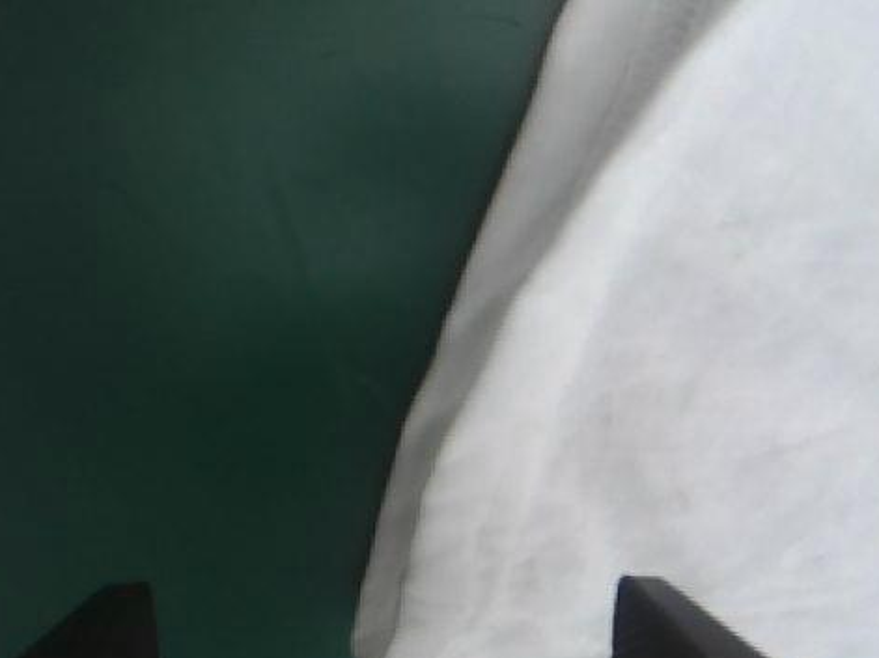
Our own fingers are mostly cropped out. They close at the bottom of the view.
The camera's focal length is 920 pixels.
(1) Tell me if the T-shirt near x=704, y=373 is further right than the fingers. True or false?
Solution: True
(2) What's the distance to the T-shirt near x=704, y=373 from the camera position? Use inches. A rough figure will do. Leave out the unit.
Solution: 6
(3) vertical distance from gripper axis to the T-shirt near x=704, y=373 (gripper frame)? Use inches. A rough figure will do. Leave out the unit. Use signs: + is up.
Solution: +1
